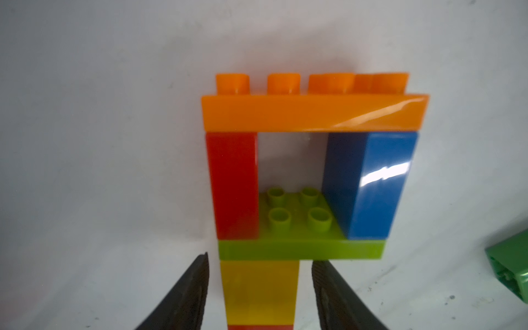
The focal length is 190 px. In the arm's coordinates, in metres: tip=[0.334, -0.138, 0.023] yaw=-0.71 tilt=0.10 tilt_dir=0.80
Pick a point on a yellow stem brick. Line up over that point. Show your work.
Yellow stem brick: pixel (258, 288)
Spot straight below the gripper: (261, 265)
Offset right in the image ≈ -0.001 m
Offset up in the image ≈ 0.007 m, after correcting for the viewing angle (in raw pixels, the point is below the landing spot)
Image right, in the arm's axes = (cos(yaw), sin(yaw)) = (cos(-0.71), sin(-0.71)) = (0.758, -0.652)
Image up, in the arm's axes = (-sin(yaw), cos(yaw)) = (0.652, 0.758)
Move = offset right * image right + offset up * image up = -0.001 * (0.758, -0.652) + 0.007 * (0.652, 0.758) = (0.004, 0.006) m
New position = tip + move = (0.334, -0.138) + (0.004, 0.006) = (0.338, -0.132) m
Distance to move = sqrt(0.004^2 + 0.006^2) = 0.007 m
Lined up to begin with (within 0.02 m)? 0.007 < 0.02, so yes
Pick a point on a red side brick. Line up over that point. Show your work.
Red side brick: pixel (233, 185)
Spot straight below the gripper: (261, 265)
Offset right in the image ≈ -0.009 m
Offset up in the image ≈ 0.053 m
Image right, in the arm's axes = (cos(yaw), sin(yaw)) = (cos(-0.71), sin(-0.71)) = (0.758, -0.652)
Image up, in the arm's axes = (-sin(yaw), cos(yaw)) = (0.652, 0.758)
Move = offset right * image right + offset up * image up = -0.009 * (0.758, -0.652) + 0.053 * (0.652, 0.758) = (0.028, 0.046) m
New position = tip + move = (0.334, -0.138) + (0.028, 0.046) = (0.362, -0.092) m
Distance to move = sqrt(0.028^2 + 0.046^2) = 0.054 m
Lined up to begin with (within 0.02 m)? 0.054 >= 0.02, so no
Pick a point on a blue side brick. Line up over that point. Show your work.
Blue side brick: pixel (377, 185)
Spot straight below the gripper: (261, 265)
Offset right in the image ≈ 0.038 m
Offset up in the image ≈ 0.052 m
Image right, in the arm's axes = (cos(yaw), sin(yaw)) = (cos(-0.71), sin(-0.71)) = (0.758, -0.652)
Image up, in the arm's axes = (-sin(yaw), cos(yaw)) = (0.652, 0.758)
Move = offset right * image right + offset up * image up = 0.038 * (0.758, -0.652) + 0.052 * (0.652, 0.758) = (0.063, 0.015) m
New position = tip + move = (0.334, -0.138) + (0.063, 0.015) = (0.397, -0.123) m
Distance to move = sqrt(0.063^2 + 0.015^2) = 0.065 m
Lined up to begin with (within 0.02 m)? 0.065 >= 0.02, so no
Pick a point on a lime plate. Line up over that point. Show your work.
Lime plate: pixel (299, 249)
Spot straight below the gripper: (261, 265)
Offset right in the image ≈ 0.015 m
Offset up in the image ≈ 0.027 m
Image right, in the arm's axes = (cos(yaw), sin(yaw)) = (cos(-0.71), sin(-0.71)) = (0.758, -0.652)
Image up, in the arm's axes = (-sin(yaw), cos(yaw)) = (0.652, 0.758)
Move = offset right * image right + offset up * image up = 0.015 * (0.758, -0.652) + 0.027 * (0.652, 0.758) = (0.029, 0.011) m
New position = tip + move = (0.334, -0.138) + (0.029, 0.011) = (0.363, -0.127) m
Distance to move = sqrt(0.029^2 + 0.011^2) = 0.031 m
Lined up to begin with (within 0.02 m)? 0.031 >= 0.02, so no
